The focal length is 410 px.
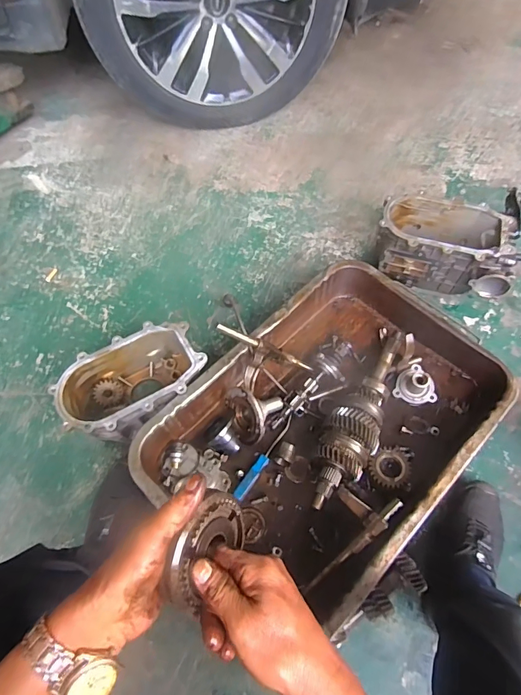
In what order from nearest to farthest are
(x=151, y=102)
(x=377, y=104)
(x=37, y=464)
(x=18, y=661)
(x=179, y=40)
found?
(x=18, y=661)
(x=37, y=464)
(x=179, y=40)
(x=151, y=102)
(x=377, y=104)

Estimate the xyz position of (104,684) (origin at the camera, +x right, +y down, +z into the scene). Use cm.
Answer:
(-10.8, 23.4, 28.6)

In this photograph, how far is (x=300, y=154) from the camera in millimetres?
1218

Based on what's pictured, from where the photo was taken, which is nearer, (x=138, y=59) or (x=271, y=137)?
(x=138, y=59)

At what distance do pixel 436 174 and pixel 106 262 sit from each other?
92.4 centimetres

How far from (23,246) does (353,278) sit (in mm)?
836

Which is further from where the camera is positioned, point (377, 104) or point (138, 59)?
point (377, 104)

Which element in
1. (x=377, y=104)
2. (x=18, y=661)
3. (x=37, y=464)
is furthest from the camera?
(x=377, y=104)

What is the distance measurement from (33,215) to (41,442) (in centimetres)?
63.8

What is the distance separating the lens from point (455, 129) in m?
1.22

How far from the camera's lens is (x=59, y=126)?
1.30 m

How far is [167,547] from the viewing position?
308 millimetres

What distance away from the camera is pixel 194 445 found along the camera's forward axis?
82.1cm

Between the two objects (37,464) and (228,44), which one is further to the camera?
(228,44)

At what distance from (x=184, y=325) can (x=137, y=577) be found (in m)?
0.56

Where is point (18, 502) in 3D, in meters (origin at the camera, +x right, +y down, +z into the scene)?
(-0.450, 0.289, 0.769)

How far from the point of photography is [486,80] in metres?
1.33

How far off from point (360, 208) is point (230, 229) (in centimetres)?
35.2

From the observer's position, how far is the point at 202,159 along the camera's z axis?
1.19 metres

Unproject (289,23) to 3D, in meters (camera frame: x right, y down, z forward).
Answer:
(0.073, -0.828, 1.055)

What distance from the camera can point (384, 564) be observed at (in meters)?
0.62

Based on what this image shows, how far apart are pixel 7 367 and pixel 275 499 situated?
64.0cm

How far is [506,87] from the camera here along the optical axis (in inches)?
51.81
